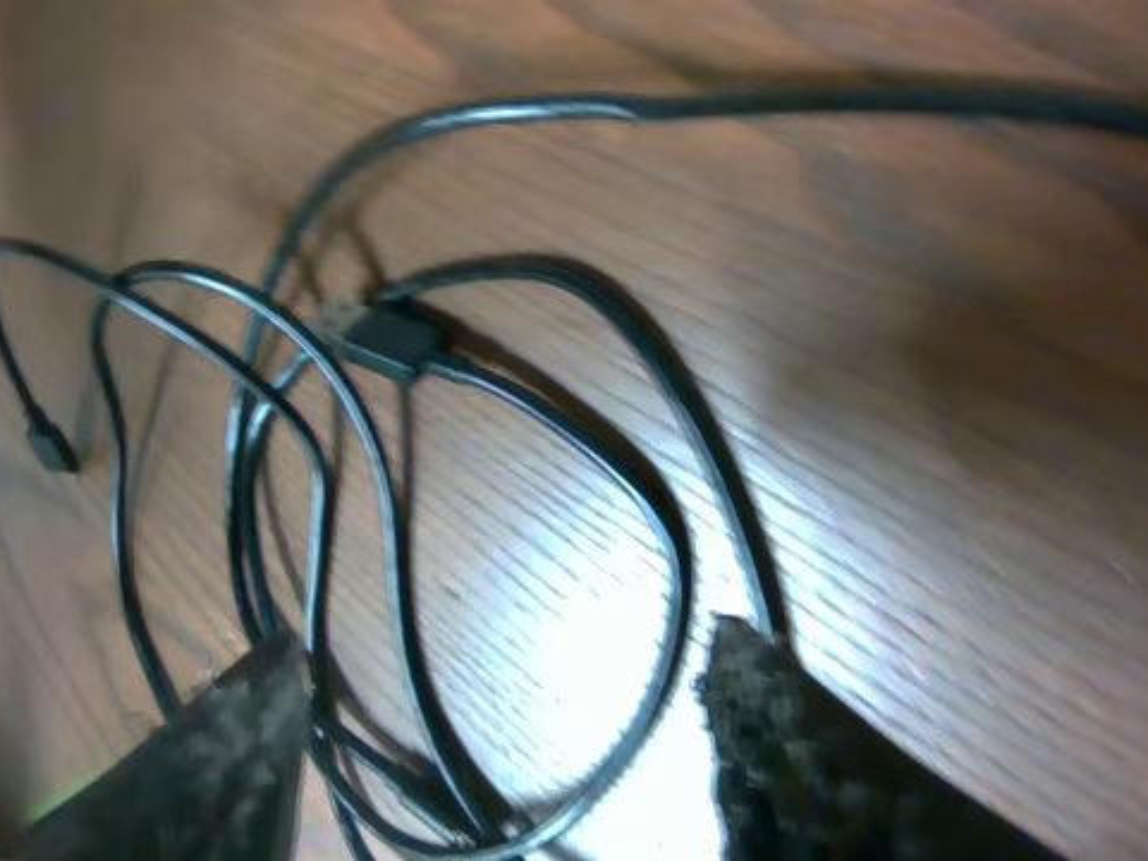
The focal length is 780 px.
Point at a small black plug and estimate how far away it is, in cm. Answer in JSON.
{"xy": [49, 441], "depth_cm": 26.3}
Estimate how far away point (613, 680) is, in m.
0.163
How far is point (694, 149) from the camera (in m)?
0.140
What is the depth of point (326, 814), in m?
0.220
